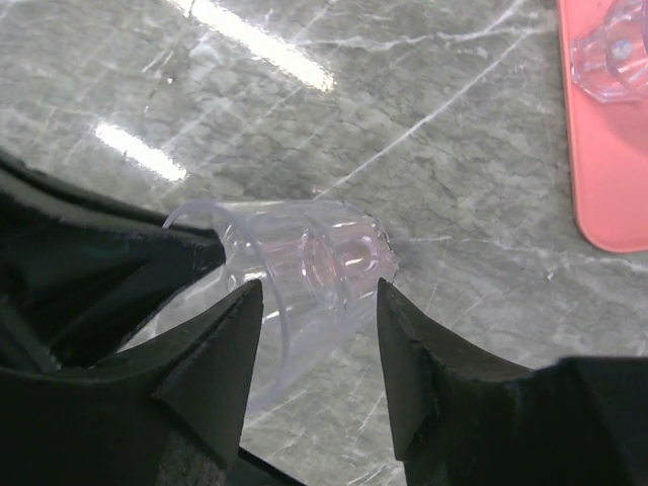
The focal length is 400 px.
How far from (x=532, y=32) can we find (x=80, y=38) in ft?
1.092

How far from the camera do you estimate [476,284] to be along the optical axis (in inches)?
12.36

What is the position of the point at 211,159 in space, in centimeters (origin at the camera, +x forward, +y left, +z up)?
(31.2, 9.5, 6.4)

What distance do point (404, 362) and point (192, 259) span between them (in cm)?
11.2

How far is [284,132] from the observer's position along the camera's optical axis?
0.303 m

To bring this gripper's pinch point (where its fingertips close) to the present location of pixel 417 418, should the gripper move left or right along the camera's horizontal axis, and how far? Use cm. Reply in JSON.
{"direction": "right", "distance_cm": 2.2}

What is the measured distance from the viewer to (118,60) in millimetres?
302

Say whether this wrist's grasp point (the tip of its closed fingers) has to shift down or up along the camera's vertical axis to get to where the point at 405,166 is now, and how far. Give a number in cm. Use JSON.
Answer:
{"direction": "up", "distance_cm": 7.4}

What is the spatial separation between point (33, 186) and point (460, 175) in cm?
25.9

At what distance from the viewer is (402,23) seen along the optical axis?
0.915 feet

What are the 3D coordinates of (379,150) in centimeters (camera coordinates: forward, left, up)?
(29.9, -3.6, 6.8)

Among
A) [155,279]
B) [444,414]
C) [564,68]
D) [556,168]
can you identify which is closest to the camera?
[444,414]

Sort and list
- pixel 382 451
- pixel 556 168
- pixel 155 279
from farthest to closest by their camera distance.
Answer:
pixel 382 451
pixel 556 168
pixel 155 279

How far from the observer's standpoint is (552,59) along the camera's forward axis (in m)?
0.275

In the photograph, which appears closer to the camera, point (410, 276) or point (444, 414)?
point (444, 414)

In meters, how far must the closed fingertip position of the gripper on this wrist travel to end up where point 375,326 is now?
0.192

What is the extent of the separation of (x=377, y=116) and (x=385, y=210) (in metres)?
0.070

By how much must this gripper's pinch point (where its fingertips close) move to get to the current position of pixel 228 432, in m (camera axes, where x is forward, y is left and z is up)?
(-0.043, 0.023, -0.033)

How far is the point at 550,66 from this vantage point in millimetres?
276

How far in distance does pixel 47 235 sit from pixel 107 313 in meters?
0.040

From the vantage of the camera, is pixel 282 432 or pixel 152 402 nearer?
pixel 152 402

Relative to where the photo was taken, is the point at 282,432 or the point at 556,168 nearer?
the point at 556,168

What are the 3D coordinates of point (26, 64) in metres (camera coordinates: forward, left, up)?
(0.310, 0.240, 0.139)

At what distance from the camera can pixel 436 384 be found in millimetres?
65

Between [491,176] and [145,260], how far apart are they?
244 millimetres

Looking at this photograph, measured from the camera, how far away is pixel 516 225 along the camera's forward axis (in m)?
0.301

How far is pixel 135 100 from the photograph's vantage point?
1.011 ft
